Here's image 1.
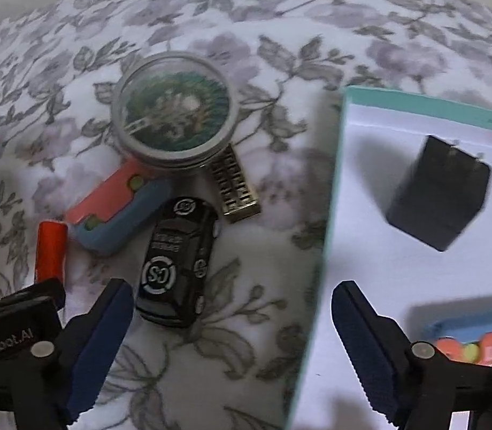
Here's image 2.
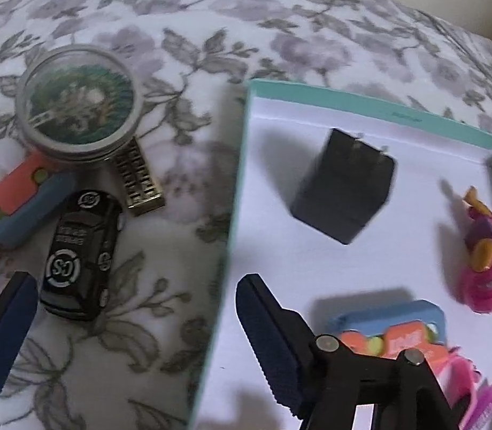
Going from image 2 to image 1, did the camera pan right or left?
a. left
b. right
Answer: a
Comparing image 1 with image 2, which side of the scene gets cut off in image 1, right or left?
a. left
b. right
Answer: b
